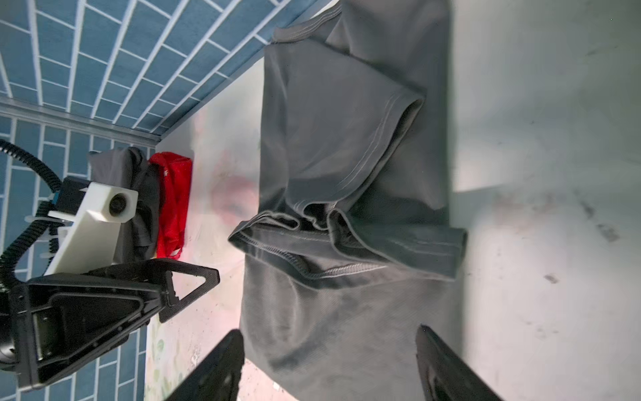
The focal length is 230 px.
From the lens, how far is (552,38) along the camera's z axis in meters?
0.132

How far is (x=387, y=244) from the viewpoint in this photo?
15.2 centimetres

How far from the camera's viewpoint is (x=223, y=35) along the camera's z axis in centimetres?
34.8

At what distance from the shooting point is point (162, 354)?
52.9 cm

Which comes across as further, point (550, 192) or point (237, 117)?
point (237, 117)

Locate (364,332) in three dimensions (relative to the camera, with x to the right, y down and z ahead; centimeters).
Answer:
(3.7, 10.2, 18.3)

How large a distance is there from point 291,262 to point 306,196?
0.193 ft

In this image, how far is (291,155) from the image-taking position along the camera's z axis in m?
0.261

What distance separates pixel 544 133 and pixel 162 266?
327 millimetres

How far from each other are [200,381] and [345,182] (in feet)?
0.534

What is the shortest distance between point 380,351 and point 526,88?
0.643ft

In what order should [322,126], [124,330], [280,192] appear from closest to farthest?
1. [124,330]
2. [322,126]
3. [280,192]

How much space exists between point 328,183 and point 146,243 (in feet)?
1.342

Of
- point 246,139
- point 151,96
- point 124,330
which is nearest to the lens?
point 124,330

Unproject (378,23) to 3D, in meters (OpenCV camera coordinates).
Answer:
(0.053, -0.151, 0.211)

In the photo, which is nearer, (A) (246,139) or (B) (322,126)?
(B) (322,126)

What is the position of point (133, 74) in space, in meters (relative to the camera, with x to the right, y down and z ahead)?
(-0.348, -0.219, 0.437)

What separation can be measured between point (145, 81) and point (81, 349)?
0.482m

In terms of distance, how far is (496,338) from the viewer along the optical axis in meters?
0.134

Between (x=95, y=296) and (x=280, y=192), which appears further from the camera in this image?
(x=280, y=192)

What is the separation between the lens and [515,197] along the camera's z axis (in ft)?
0.443

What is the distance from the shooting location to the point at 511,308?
131 millimetres

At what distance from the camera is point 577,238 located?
117 millimetres
